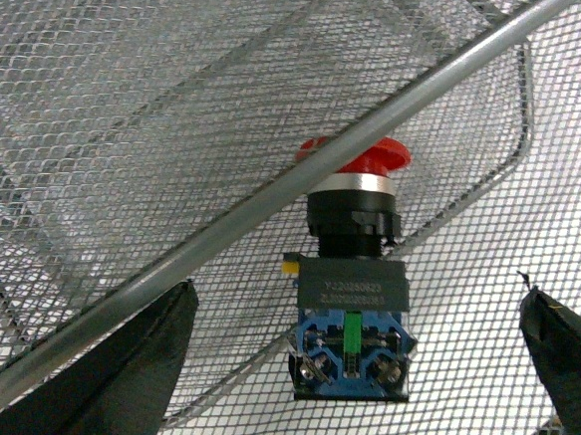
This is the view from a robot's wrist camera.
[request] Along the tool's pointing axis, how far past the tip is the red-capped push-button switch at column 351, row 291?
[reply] Roughly 0.008 meters
